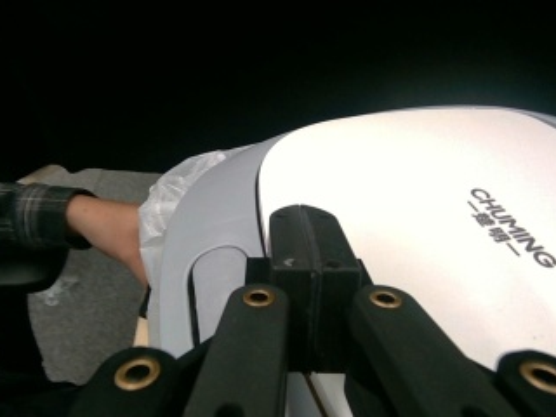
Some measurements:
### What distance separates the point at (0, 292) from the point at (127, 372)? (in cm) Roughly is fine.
43 centimetres

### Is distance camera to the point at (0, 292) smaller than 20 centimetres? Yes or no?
no

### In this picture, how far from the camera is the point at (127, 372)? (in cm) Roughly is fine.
6 centimetres

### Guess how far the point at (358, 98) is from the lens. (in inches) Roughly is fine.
45 inches

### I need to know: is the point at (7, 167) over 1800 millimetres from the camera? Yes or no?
no

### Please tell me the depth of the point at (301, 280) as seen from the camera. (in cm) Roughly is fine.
8 centimetres

